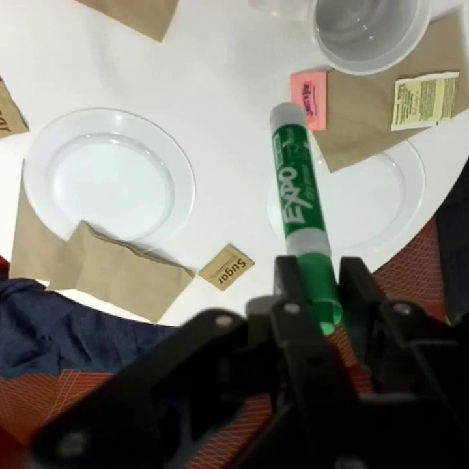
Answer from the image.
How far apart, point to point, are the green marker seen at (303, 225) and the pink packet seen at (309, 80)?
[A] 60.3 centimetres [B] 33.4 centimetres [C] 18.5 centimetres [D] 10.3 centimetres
[B] 33.4 centimetres
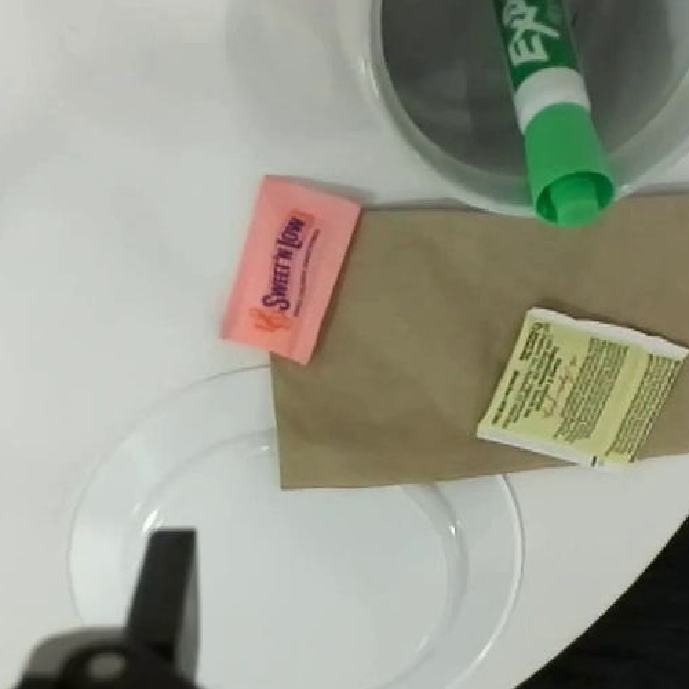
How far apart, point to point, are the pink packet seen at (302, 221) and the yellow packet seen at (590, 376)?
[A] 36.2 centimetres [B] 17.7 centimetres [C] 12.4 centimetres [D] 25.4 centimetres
[C] 12.4 centimetres
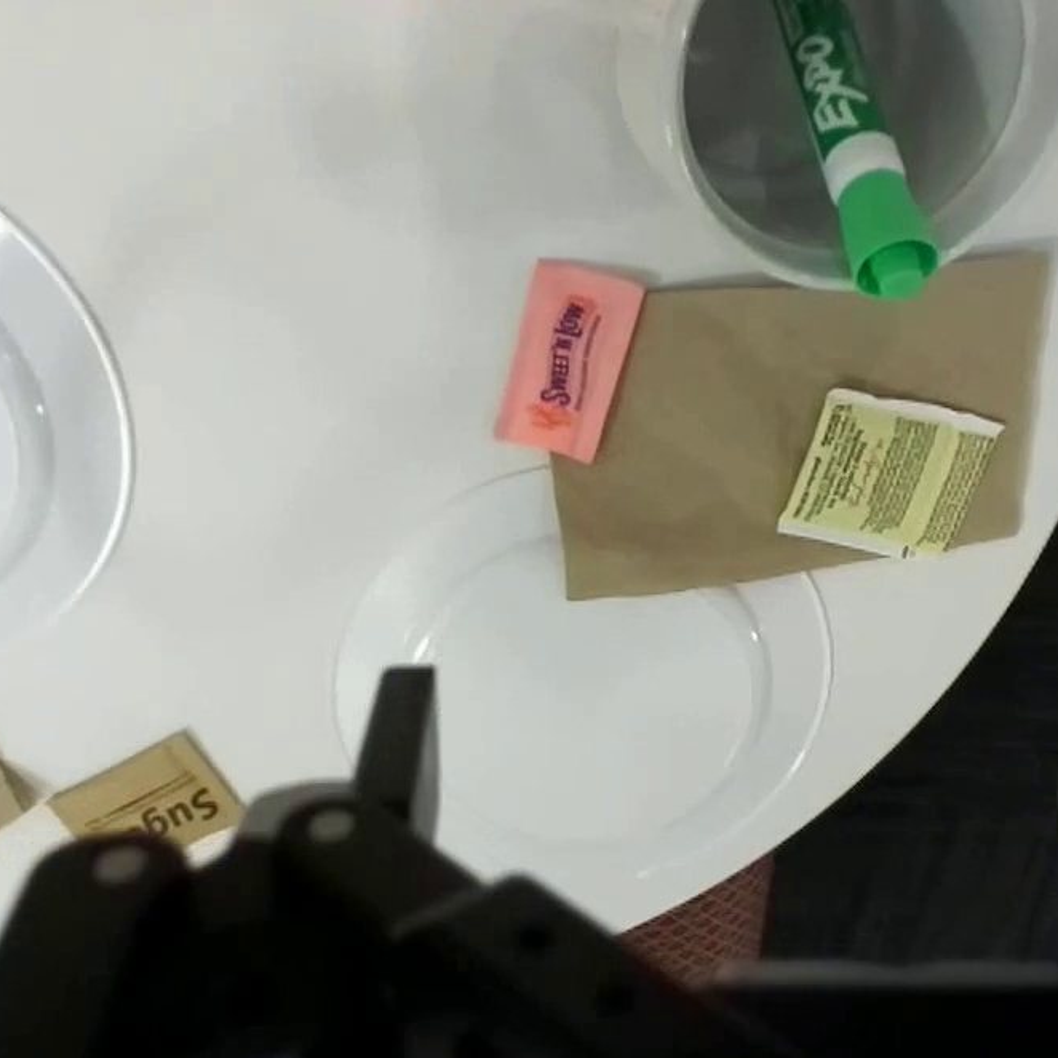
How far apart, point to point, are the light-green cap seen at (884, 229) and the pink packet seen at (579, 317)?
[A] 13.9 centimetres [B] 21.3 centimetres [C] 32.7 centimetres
[A] 13.9 centimetres
